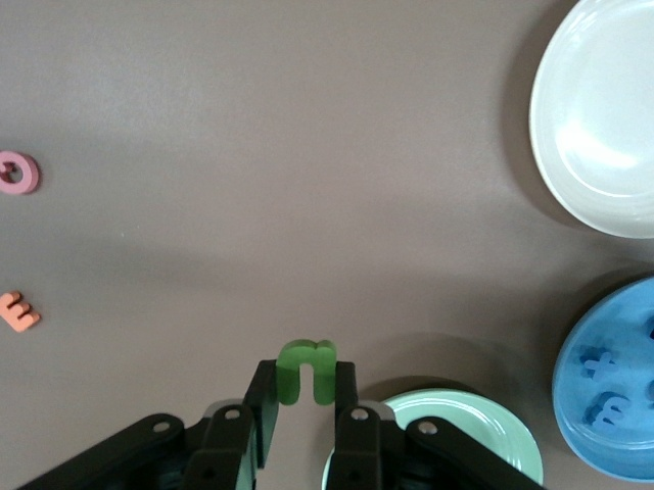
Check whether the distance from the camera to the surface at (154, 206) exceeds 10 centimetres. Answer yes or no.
yes
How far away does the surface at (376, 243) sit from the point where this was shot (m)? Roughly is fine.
0.33 metres
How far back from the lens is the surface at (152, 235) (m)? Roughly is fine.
0.32 metres
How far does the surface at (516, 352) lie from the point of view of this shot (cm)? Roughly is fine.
35 centimetres
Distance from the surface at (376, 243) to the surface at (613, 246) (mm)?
202 millimetres
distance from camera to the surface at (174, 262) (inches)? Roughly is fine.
13 inches
